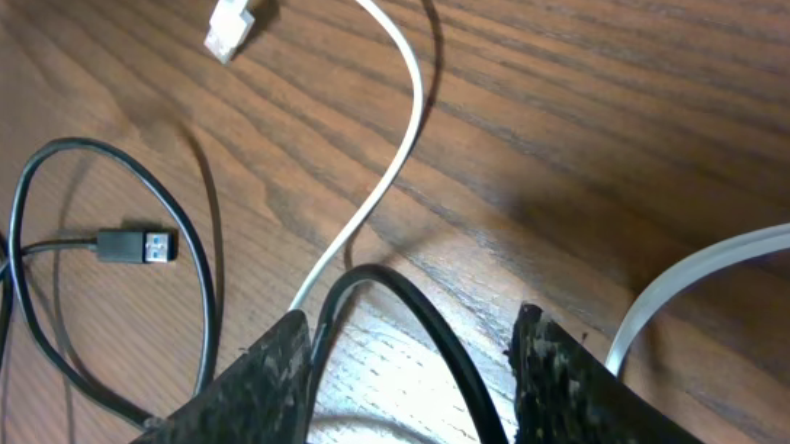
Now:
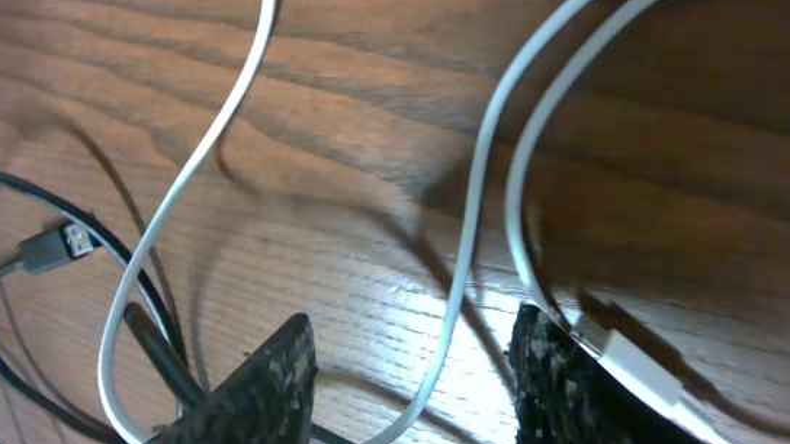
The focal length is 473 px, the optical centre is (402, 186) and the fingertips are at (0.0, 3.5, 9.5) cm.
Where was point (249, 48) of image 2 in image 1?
[389, 160]
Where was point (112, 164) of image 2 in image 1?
[216, 195]
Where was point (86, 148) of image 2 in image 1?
[199, 173]
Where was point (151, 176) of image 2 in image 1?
[251, 220]
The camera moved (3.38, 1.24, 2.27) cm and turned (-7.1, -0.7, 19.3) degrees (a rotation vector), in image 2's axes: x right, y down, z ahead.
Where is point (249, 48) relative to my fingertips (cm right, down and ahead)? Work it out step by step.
Match in image 1: (389, 160)
Lens distortion: small
Corrected for the turn = (389, 160) rotated by (7.1, 0.7, -19.3) degrees = (377, 107)
Disparity in x = 377 - 249 = 128 px
Pixels from centre = 377 - 402 = -25 px
Depth = (focal length * move right - pixels from centre * move ahead) / disparity = (473 * 3.38 - (-25) * 2.27) / 128 = (1598.74 - (-56.75)) / 128 = 1655.49 / 128 = 12.9 cm
Right of the camera = (x - centre x) * depth / focal length = (249 - 402) * 12.9 / 473 = -4.2 cm
Down from the camera = (y - centre y) * depth / focal length = (48 - 186) * 12.9 / 473 = -3.8 cm
Offset = (right, down, depth) - fingertips = (-4.2, -3.8, 12.9) - (0.0, 3.5, 9.5) = (-4.2, -7.3, 3.4) cm
Would the fingertips close on that exact spot? no
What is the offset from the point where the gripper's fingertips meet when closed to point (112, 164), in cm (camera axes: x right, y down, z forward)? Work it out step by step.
Match in image 1: (216, 195)
Lens distortion: small
Corrected for the turn = (216, 195) rotated by (7.1, 0.7, -19.3) degrees = (227, 197)
Disparity in x = 227 - 112 = 115 px
Pixels from centre = 227 - 402 = -175 px
Depth = (focal length * move right - pixels from centre * move ahead) / disparity = (473 * 3.38 - (-175) * 2.27) / 115 = (1598.74 - (-397.25)) / 115 = 1995.99 / 115 = 17.4 cm
Right of the camera = (x - centre x) * depth / focal length = (112 - 402) * 17.4 / 473 = -10.7 cm
Down from the camera = (y - centre y) * depth / focal length = (164 - 186) * 17.4 / 473 = -0.8 cm
Offset = (right, down, depth) - fingertips = (-10.7, -0.8, 17.4) - (0.0, 3.5, 9.5) = (-10.7, -4.3, 7.9) cm
Would the fingertips close on that exact spot? no
